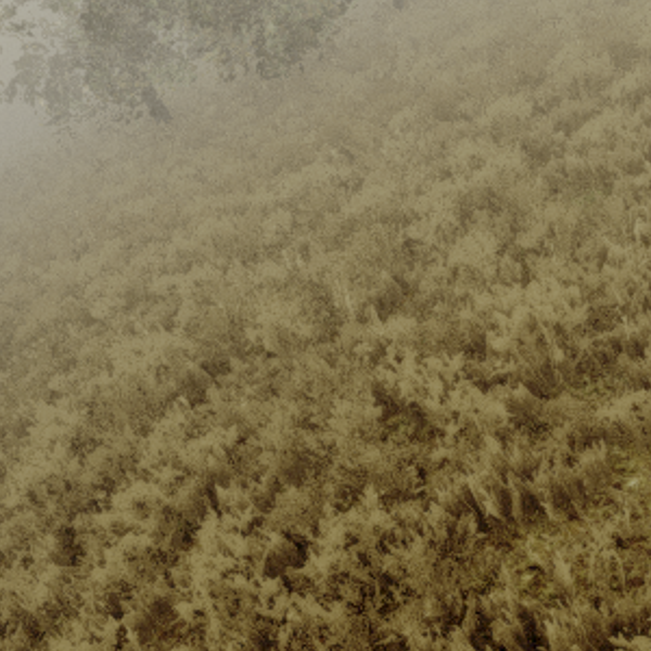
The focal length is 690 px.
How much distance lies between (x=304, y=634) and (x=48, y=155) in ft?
78.8

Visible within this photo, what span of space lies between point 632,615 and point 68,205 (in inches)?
576

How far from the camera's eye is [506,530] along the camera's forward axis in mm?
4255

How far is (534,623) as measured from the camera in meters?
3.68

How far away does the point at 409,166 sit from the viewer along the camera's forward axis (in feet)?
27.2

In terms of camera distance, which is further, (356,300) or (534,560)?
(356,300)

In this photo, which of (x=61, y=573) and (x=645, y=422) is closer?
(x=645, y=422)

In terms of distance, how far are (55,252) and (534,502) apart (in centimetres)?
1086

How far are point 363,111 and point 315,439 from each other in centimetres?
873

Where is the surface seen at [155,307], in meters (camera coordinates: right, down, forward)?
(-2.10, -0.24, 8.35)

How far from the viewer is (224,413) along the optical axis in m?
5.99

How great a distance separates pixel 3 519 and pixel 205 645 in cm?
325

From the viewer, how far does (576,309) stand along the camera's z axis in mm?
4754

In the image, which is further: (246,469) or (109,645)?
(246,469)

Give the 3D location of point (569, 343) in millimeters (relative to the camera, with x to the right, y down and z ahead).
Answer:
(1642, 109, 4877)

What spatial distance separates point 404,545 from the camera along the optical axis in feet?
13.6

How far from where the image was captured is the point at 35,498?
20.5ft

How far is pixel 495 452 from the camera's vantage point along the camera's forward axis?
162 inches

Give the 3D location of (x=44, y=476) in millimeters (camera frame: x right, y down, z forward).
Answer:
(-2412, 1274, 5870)

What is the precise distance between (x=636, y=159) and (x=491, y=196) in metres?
1.38

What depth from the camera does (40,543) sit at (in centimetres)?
564

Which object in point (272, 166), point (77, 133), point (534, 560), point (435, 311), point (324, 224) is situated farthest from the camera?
point (77, 133)

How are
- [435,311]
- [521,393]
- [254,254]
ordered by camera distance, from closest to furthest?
1. [521,393]
2. [435,311]
3. [254,254]
